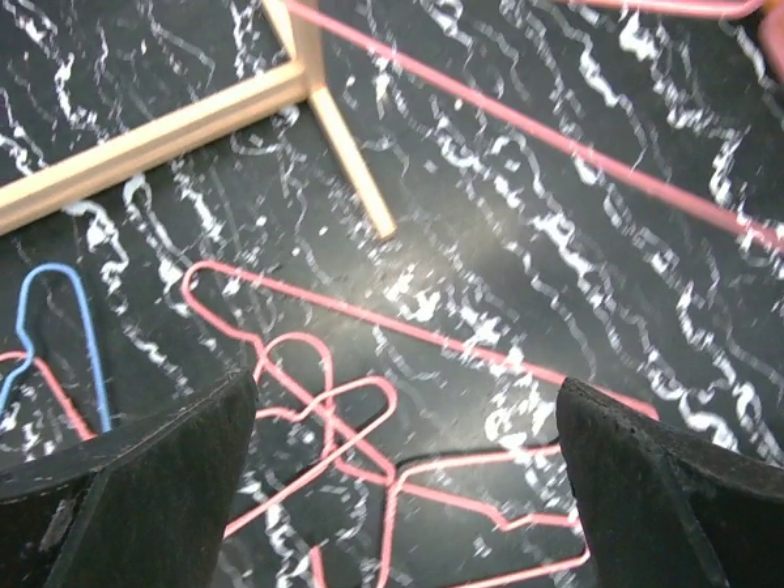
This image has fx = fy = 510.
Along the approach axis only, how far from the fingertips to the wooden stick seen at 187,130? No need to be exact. About 10 in
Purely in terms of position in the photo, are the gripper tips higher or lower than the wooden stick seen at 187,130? Lower
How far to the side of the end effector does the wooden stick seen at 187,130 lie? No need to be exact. Left 6 in
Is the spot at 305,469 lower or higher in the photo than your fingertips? Lower
